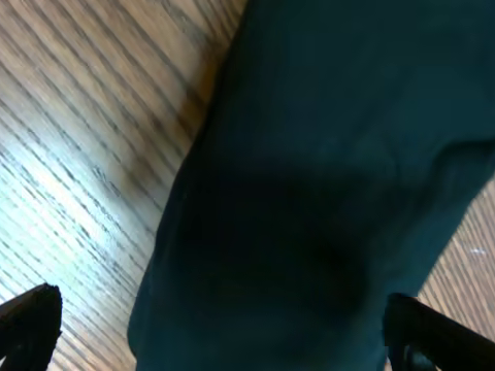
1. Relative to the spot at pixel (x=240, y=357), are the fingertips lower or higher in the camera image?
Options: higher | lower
higher
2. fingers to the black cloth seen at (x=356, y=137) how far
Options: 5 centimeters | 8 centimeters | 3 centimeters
8 centimeters
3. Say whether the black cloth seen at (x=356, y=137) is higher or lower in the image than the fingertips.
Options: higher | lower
higher
